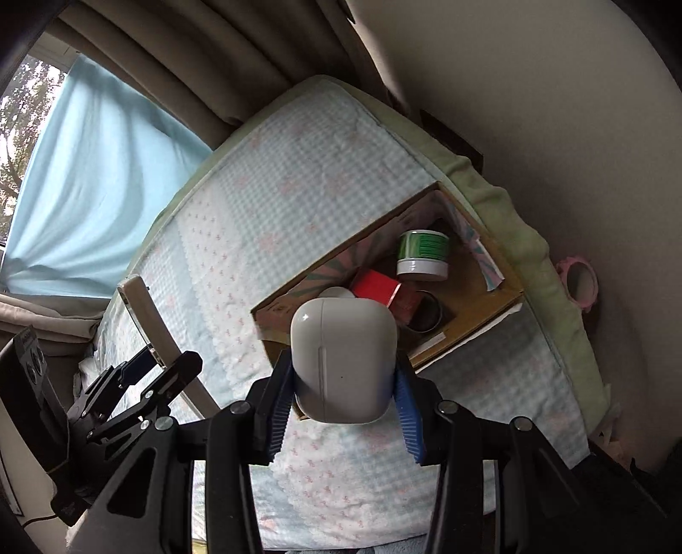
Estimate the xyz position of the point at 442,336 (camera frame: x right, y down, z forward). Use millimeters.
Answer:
(119, 53, 293)

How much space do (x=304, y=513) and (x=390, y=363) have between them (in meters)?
0.506

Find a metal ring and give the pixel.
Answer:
(426, 315)

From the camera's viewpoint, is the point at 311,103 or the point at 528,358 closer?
the point at 528,358

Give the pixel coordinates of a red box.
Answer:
(377,288)

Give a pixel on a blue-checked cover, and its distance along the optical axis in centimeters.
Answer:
(264, 213), 50.7 centimeters

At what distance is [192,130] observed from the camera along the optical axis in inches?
22.75

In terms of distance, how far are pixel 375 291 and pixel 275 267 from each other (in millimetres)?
228

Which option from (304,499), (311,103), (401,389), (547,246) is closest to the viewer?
(401,389)

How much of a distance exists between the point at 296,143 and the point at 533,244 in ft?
1.643

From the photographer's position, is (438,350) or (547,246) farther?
(547,246)

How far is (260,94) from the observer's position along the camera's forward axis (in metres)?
0.584

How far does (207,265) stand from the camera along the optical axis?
0.557 metres

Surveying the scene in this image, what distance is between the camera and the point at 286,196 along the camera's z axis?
49.0cm

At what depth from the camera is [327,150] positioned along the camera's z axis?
472mm

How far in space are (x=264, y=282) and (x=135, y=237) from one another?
36.46 inches

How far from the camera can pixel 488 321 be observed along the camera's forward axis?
25.0 cm

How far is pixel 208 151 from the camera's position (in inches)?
32.16

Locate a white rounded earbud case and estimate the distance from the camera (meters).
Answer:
(343, 358), 0.098 meters

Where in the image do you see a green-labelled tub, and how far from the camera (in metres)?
(423,254), 0.307 metres

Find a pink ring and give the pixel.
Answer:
[579, 286]

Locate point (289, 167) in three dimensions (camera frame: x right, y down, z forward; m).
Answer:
(-0.109, -0.260, 0.499)

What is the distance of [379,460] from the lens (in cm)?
35.0
